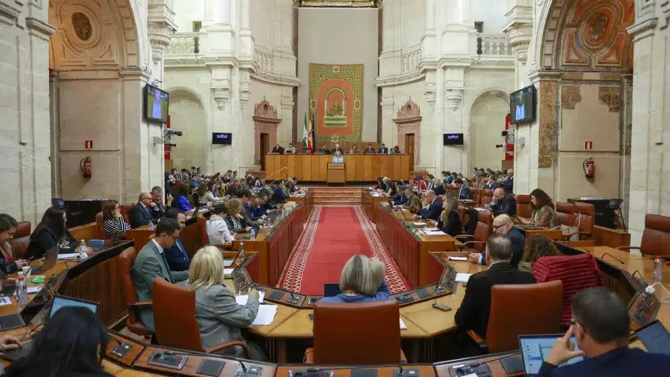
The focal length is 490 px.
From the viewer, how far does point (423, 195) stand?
11000 mm

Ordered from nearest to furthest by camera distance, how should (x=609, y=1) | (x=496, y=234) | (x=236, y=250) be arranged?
(x=496, y=234) → (x=236, y=250) → (x=609, y=1)

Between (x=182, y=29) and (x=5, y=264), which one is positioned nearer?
(x=5, y=264)

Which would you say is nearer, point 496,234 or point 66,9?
point 496,234

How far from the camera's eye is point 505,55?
17188 millimetres

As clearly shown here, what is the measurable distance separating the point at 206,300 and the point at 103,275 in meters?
2.23

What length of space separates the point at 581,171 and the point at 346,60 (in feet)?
48.1

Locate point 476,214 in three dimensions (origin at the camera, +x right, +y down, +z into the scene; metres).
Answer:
(2.04, 0.38, 7.12)

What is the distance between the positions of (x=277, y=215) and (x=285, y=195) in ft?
16.0

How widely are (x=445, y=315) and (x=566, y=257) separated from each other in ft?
2.98

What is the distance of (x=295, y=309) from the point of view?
130 inches

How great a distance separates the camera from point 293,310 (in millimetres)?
3287

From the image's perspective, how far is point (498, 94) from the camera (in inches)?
693

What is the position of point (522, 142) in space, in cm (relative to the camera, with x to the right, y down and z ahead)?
(390, -95, 1027)

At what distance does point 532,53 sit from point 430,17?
9.12 metres

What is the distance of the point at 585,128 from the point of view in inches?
373

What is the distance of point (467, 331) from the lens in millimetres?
2920

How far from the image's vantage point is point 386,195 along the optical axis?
1328 centimetres

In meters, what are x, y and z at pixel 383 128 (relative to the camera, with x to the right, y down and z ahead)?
(2.15, -2.64, 21.81)

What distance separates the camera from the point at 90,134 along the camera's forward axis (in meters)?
9.73

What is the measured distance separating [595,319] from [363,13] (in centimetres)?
2225

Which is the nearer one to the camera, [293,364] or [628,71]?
[293,364]

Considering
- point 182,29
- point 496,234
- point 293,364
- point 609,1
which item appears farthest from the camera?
point 182,29
